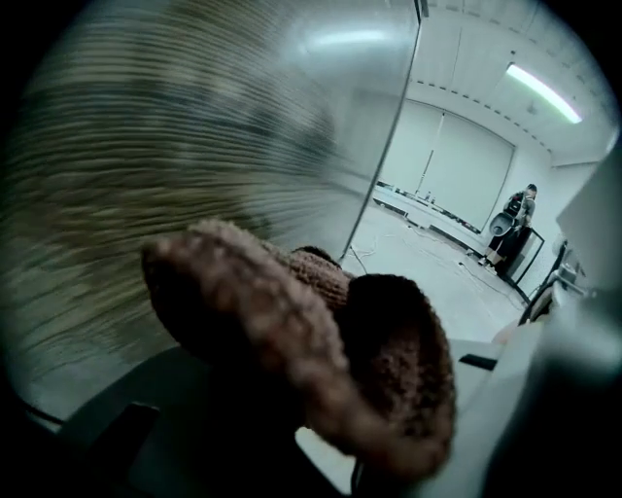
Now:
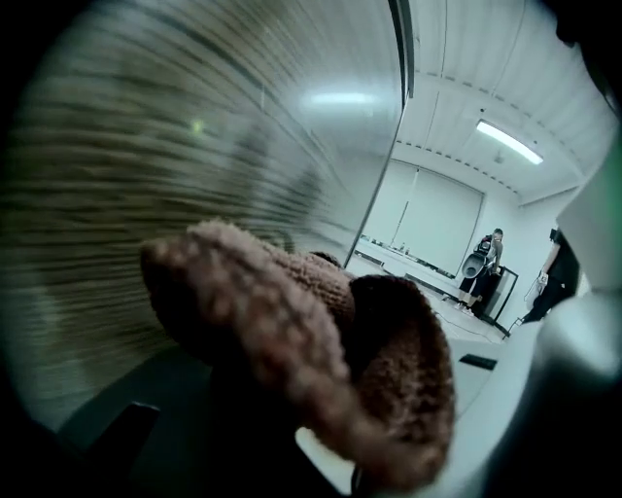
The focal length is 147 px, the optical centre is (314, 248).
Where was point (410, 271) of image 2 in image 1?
[435, 223]
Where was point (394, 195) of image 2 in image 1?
[417, 140]
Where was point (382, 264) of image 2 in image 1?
[406, 214]
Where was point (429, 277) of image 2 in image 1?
[454, 230]
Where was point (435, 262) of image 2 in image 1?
[462, 215]
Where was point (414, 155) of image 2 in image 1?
[438, 97]
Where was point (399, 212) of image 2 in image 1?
[424, 159]
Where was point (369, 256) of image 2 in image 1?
[393, 206]
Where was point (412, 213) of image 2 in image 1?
[438, 160]
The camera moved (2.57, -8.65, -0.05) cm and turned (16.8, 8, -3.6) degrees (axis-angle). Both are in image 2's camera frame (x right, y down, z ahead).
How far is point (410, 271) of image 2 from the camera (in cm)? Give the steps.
Same point in image 1: (435, 223)
Lens distortion: too large to triangulate
Depth by eye ≈ 291.7 cm
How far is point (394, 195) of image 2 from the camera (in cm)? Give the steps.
Same point in image 1: (417, 140)
Lens distortion: too large to triangulate
Depth by eye ≈ 316.8 cm
